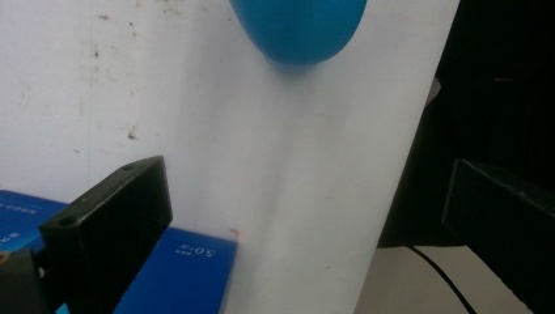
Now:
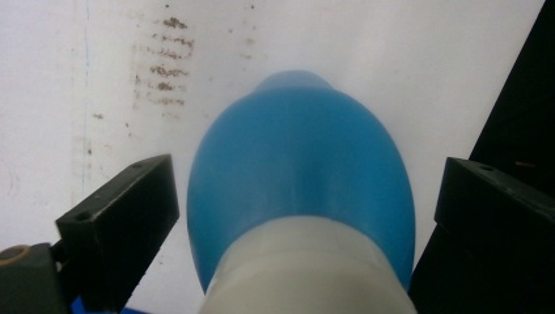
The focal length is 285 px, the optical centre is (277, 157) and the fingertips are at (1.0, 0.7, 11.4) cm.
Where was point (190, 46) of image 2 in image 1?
out of view
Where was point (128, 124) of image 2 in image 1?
[132, 23]
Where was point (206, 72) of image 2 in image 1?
out of view
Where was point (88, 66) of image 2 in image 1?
out of view
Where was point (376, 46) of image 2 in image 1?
out of view
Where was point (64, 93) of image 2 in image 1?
out of view
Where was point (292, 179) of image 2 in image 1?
out of view
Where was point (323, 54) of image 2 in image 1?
out of view
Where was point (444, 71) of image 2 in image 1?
out of view
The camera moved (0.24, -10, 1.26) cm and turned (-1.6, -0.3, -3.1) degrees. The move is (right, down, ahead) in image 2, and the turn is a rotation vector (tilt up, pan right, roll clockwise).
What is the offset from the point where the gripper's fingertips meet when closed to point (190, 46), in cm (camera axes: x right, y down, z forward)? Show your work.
In image 1: out of view, so can't triangulate
Estimated depth: about 20.4 cm
Right of the camera = (x - centre x) * depth / focal length = (190 - 277) * 20.4 / 285 = -6.2 cm
Down from the camera = (y - centre y) * depth / focal length = (46 - 157) * 20.4 / 285 = -7.9 cm
Offset = (right, down, depth) - fingertips = (-6.2, -7.9, 20.4) - (1.0, 0.7, 11.4) = (-7.2, -8.6, 9.0) cm
Between the fingers? no
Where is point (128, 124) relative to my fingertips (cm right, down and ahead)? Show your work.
In image 1: (132, 23)
Lens distortion: small
Corrected for the turn = (132, 23) rotated by (1.6, 0.3, 3.1) degrees = (140, 6)
Disparity in y = 6 - 124 = -118 px
Pixels from centre = 6 - 157 = -151 px
Depth = (focal length * move down - pixels from centre * move ahead) / disparity = (285 * (-10) - (-151) * 1.26) / (-118) = (-2850 - (-190.26)) / (-118) = -2659.74 / (-118) = 22.5 cm
Right of the camera = (x - centre x) * depth / focal length = (128 - 277) * 22.5 / 285 = -11.8 cm
Down from the camera = (y - centre y) * depth / focal length = (124 - 157) * 22.5 / 285 = -2.6 cm
Offset = (right, down, depth) - fingertips = (-11.8, -2.6, 22.5) - (1.0, 0.7, 11.4) = (-12.8, -3.3, 11.1) cm
Between the fingers? no
